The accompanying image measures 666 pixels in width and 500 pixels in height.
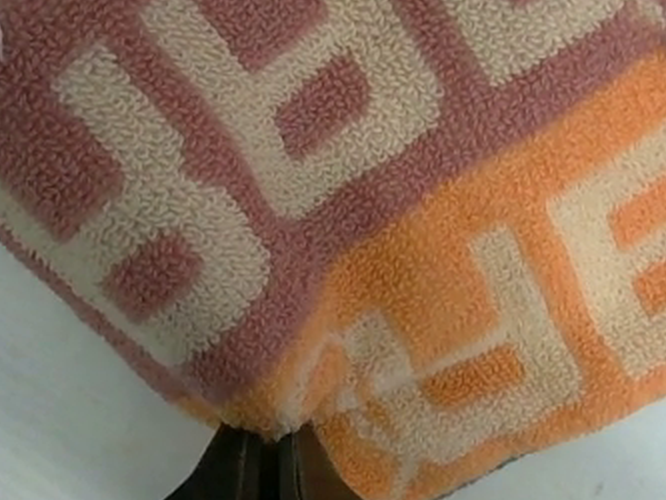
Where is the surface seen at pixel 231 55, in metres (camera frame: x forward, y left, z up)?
(0.120, 0.015, 0.029)

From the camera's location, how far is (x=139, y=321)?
0.405 ft

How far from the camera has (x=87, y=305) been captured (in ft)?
0.437

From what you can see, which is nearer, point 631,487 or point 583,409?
point 583,409

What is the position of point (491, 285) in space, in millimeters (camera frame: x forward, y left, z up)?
(140, -27, -6)

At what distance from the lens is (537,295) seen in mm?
141

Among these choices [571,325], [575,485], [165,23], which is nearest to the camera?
[165,23]

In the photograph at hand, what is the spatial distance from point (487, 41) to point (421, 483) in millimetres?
81

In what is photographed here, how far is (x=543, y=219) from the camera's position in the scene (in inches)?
5.43

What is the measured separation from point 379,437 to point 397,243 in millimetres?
38

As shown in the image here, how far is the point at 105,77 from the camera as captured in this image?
11.4 cm

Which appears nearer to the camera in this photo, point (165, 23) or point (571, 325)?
point (165, 23)

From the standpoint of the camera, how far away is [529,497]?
0.177 m

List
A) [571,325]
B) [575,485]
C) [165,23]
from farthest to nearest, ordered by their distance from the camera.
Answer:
[575,485] > [571,325] > [165,23]

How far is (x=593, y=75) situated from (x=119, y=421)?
0.109m

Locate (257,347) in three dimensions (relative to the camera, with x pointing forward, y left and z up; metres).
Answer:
(0.124, 0.012, -0.015)

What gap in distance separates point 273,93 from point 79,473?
0.297 feet

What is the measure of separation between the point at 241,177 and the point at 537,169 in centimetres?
5.0

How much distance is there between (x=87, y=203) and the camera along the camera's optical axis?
4.62 inches

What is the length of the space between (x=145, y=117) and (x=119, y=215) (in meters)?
0.015

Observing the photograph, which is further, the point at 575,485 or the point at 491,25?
the point at 575,485

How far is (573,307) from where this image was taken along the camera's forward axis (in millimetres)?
142

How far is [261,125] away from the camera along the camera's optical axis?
12.4 cm
